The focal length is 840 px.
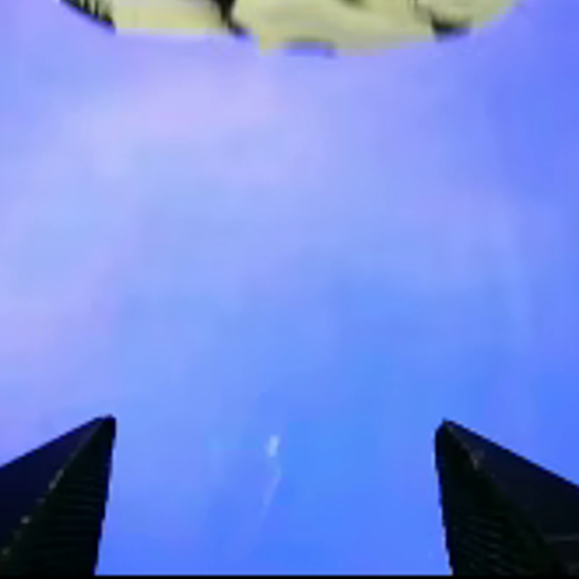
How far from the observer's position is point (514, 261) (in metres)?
0.356

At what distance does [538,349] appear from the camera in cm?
35.9

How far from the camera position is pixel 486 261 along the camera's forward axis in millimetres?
355

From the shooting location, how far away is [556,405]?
36.1 cm

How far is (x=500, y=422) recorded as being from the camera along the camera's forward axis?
0.361m
